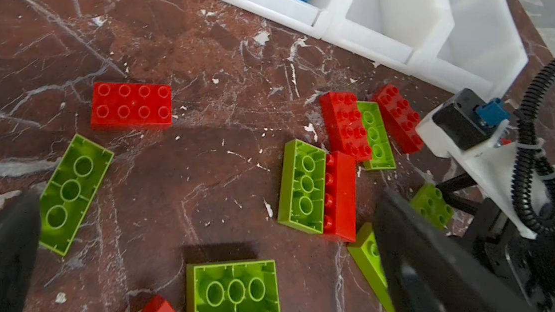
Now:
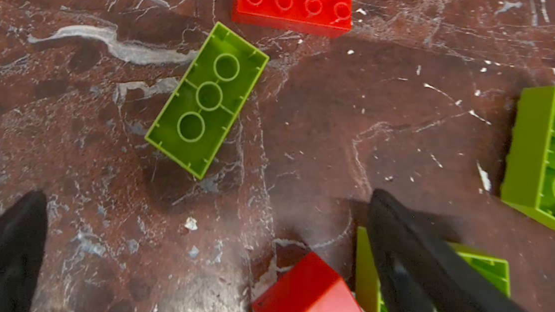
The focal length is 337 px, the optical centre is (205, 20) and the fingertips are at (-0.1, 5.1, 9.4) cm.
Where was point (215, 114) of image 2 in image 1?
[75, 203]
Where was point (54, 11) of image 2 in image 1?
out of view
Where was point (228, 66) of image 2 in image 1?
[84, 165]
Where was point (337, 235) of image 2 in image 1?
[173, 276]
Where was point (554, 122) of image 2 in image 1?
[296, 162]
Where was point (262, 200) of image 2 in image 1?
[117, 264]
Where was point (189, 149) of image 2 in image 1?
[55, 234]
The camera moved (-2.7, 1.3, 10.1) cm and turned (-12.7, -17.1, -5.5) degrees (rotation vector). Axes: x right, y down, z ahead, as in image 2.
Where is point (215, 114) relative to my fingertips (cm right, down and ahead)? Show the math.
Match in image 1: (75, 203)
Lens distortion: small
With the camera's turn undone = (75, 203) rotated by (12.7, 17.1, 5.5) degrees = (177, 100)
Disparity in x = 177 - 215 = -38 px
Pixels from centre = 177 - 205 = -28 px
Depth = (focal length · move right - pixels from centre · move ahead) / disparity = (337 · (-2.7) - (-28) · 10.1) / (-38) = (-909.9 - (-282.8)) / (-38) = -627.1 / (-38) = 16.5 cm
Right of the camera ≈ 0.5 cm
Down from the camera ≈ 4.3 cm
Offset = (right, down, depth) - fingertips = (0.5, 4.3, 16.5) - (-0.1, 5.1, 9.4) = (0.6, -0.8, 7.1) cm
Between the fingers? no
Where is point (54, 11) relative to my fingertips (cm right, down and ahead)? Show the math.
Match in image 1: out of view, so can't triangulate
Estimated depth ≈ 18.7 cm
Right of the camera = (x - centre x) · depth / focal length = (54 - 205) · 18.7 / 337 = -8.4 cm
Down from the camera = (y - centre y) · depth / focal length = (11 - 20) · 18.7 / 337 = -0.5 cm
Offset = (right, down, depth) - fingertips = (-8.4, -0.5, 18.7) - (-0.1, 5.1, 9.4) = (-8.3, -5.6, 9.3) cm
Between the fingers? no
